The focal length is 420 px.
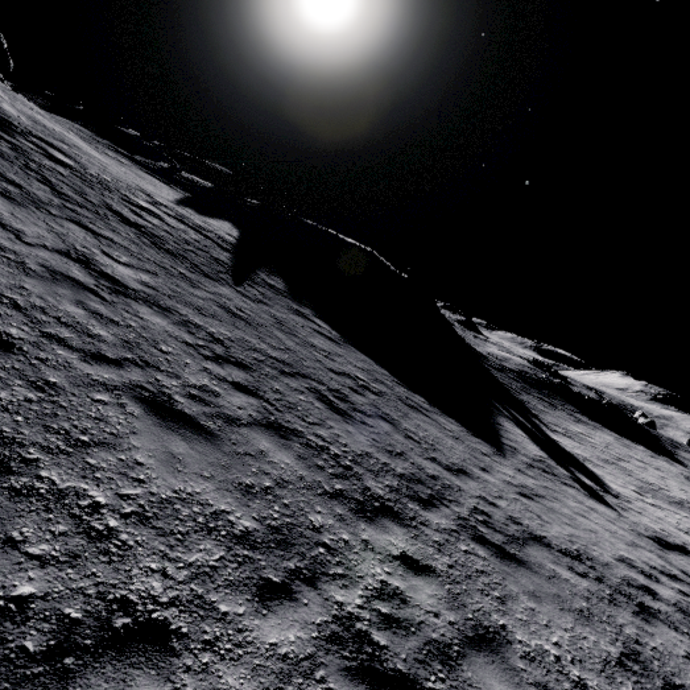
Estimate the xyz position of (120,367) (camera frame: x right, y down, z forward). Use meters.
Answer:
(-3.31, 0.33, 6.40)

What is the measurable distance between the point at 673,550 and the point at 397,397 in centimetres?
964

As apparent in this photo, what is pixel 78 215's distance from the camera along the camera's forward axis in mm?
11906

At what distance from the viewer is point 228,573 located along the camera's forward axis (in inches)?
166

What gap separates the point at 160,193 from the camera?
2366 cm

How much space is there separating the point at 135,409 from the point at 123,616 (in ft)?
9.28

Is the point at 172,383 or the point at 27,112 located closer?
the point at 172,383

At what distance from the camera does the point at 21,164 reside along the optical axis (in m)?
13.4

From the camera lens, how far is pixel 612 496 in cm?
1561

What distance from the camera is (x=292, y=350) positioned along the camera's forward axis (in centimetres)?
1156

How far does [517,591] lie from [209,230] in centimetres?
2019

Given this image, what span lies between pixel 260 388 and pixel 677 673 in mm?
8257

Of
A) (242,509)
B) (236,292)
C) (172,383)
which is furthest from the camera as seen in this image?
(236,292)

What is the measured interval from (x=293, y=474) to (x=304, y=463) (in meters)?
0.43

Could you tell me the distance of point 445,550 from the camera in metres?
6.56

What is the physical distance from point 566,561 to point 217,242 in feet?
58.6

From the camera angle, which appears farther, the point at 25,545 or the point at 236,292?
the point at 236,292

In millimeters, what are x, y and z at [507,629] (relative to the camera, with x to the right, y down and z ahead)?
(2121, 3700, 5521)

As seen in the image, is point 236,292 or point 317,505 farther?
point 236,292

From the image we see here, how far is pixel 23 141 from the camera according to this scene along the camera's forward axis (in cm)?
1635

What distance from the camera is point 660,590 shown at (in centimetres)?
937

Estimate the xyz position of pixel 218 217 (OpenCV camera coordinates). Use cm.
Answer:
(-821, -836, 2766)

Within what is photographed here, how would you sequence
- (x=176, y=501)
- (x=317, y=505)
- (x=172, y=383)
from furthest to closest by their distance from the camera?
(x=172, y=383)
(x=317, y=505)
(x=176, y=501)
